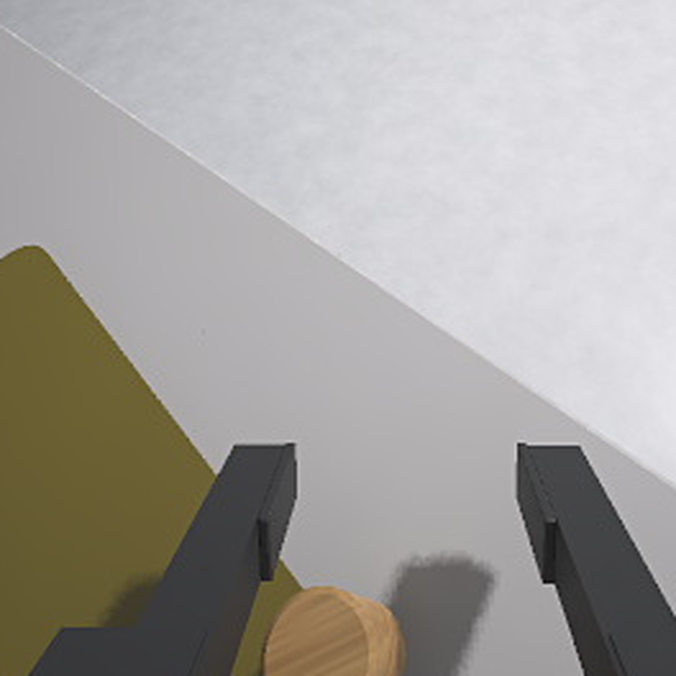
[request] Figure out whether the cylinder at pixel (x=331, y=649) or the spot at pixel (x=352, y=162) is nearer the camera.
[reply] the cylinder at pixel (x=331, y=649)
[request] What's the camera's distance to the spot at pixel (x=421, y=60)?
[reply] 113.0cm
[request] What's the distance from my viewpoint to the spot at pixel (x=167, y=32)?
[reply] 134.7cm
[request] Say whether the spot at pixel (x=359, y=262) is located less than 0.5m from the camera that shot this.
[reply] no
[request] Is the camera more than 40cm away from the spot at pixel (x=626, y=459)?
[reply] no
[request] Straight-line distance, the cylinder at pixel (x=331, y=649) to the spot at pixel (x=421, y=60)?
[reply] 120.7cm
